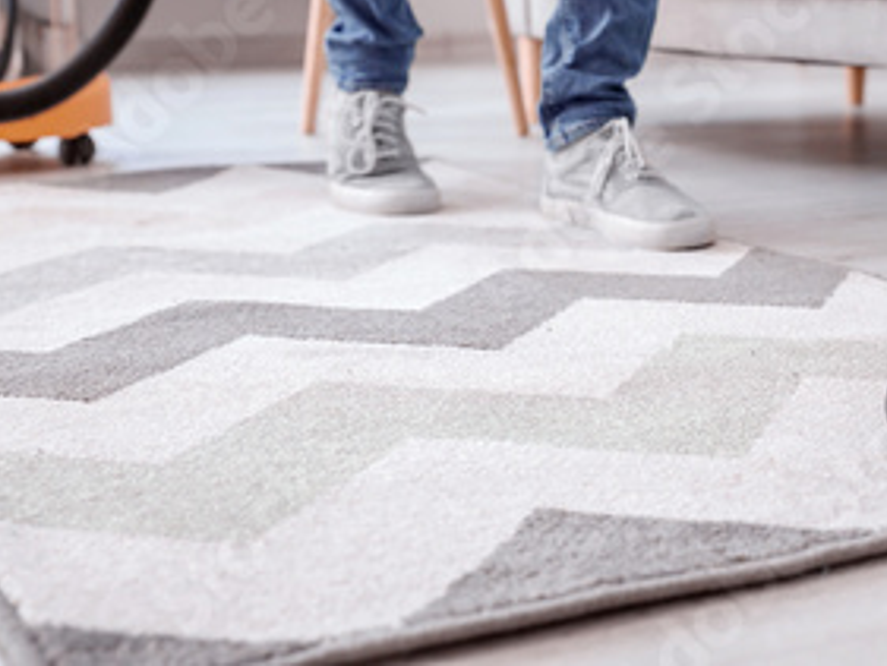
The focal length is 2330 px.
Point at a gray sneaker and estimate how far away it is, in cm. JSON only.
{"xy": [620, 194], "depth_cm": 240.2}
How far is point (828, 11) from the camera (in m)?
2.934
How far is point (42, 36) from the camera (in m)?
3.006
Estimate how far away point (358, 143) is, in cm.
258.2
